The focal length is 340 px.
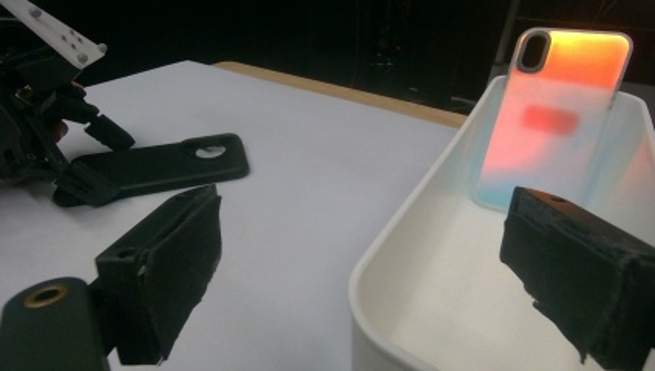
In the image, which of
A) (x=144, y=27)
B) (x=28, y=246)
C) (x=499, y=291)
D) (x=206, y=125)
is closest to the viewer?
(x=499, y=291)

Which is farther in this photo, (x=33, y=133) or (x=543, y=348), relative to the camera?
(x=33, y=133)

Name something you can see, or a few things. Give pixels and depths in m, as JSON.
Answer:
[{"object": "iridescent orange-and-teal phone case", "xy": [556, 115], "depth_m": 0.257}]

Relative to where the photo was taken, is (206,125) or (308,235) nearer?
(308,235)

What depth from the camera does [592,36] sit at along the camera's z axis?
24.2 centimetres

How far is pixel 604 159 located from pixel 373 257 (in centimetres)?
23.8

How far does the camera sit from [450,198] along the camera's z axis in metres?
0.227

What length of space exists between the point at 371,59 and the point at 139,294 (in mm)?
1786

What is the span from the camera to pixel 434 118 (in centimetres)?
47.9

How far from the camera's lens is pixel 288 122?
16.62 inches

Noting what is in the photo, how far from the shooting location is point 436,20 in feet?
5.537

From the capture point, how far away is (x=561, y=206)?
3.18 inches

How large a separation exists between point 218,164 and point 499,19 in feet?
5.319

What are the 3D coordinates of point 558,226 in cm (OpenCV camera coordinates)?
(5.3, 0.9, 7.6)

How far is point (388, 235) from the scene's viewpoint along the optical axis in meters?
0.120

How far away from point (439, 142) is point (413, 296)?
224mm

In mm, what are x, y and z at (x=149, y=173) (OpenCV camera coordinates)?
(-162, -11, 306)

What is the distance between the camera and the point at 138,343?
65 mm
